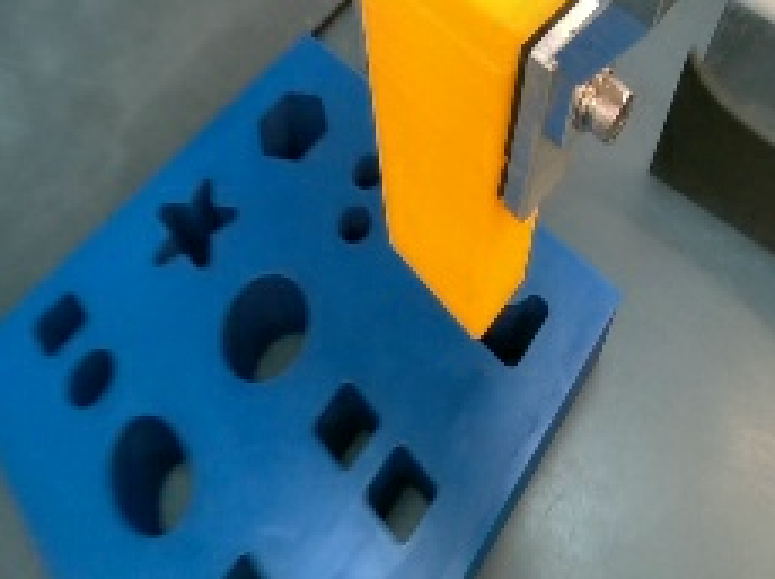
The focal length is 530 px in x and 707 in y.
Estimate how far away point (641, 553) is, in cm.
24.5
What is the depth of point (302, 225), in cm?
28.0
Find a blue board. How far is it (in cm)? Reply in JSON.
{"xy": [248, 336], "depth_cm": 28.2}
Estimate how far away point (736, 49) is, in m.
0.356
